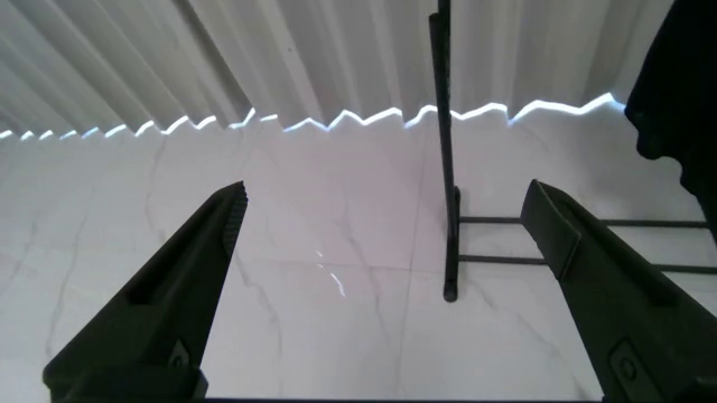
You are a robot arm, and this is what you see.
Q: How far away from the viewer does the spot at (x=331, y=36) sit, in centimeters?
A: ~127 centimeters.
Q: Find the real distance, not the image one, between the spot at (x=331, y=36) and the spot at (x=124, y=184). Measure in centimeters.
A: ~118 centimeters.
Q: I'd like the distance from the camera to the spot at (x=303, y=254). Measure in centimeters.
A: ~128 centimeters.
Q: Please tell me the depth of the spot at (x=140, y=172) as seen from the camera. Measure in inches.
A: ~67 inches.
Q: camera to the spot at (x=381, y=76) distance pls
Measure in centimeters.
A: ~138 centimeters.
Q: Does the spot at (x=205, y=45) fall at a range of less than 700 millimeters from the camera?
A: No.
